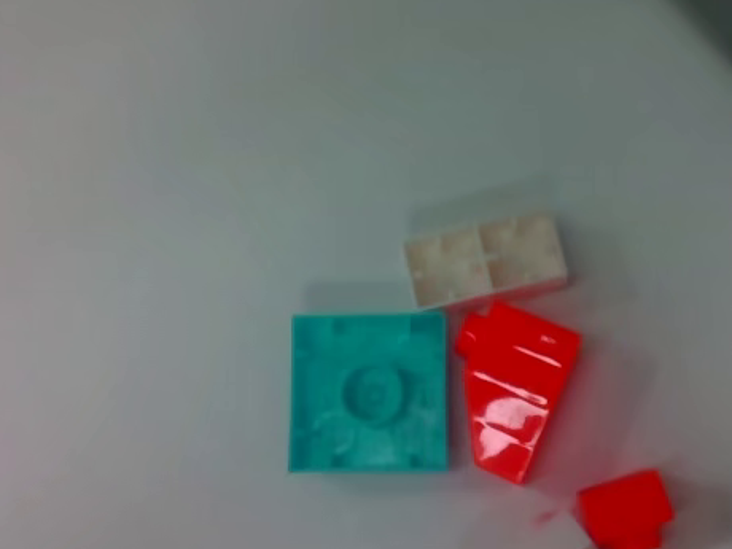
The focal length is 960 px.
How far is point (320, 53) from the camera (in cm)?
22.2
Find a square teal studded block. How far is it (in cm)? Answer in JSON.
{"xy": [366, 390], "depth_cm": 19.3}
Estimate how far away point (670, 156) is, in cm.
20.8
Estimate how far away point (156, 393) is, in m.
0.21
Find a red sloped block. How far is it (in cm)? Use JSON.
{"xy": [513, 387], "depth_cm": 18.8}
